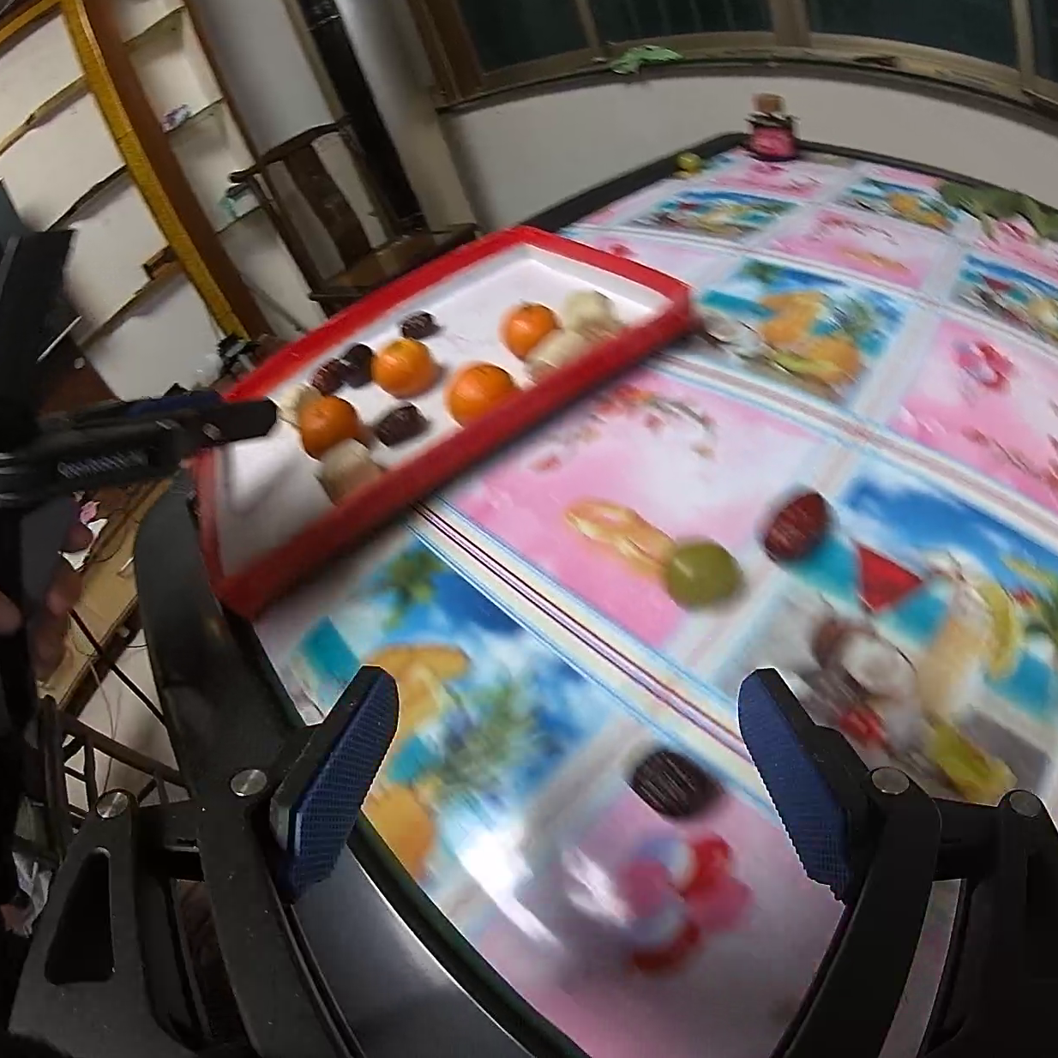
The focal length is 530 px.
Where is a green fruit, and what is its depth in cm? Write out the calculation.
Location: (702, 573)
Edge pixels: (663, 579), (741, 569)
Apparent size = sqrt((741 - 663)^2 + (579 - 569)^2) = 79 px
Actual size: about 2.7 cm
Distance = focal length * actual size / apparent size = 530 * 2.7 / 79 = 18.1 cm
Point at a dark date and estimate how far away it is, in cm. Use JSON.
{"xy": [672, 783], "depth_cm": 13.5}
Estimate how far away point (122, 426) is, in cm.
13.2
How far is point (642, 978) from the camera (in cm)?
11.1
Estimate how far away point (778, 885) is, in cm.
12.0
